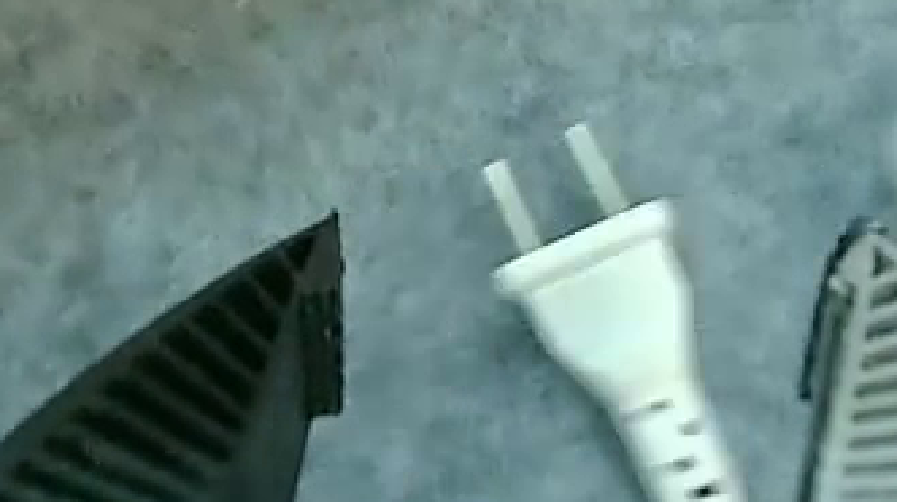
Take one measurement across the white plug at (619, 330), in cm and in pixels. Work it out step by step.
Real span ≈ 2.0 cm
Endpoints: (547, 349), (693, 312)
Apparent span = √((693 - 547)² + (349 - 312)²) = 151 px
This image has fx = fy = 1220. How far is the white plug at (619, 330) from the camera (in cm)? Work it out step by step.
Distance = focal length × real span / apparent span = 1220 × 2.0 / 151 = 16.2 cm
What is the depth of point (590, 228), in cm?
17.2
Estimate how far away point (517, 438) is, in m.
0.164
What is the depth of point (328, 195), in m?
0.183
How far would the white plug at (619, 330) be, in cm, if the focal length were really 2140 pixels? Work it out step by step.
Distance = focal length × real span / apparent span = 2140 × 2.0 / 151 = 28.3 cm
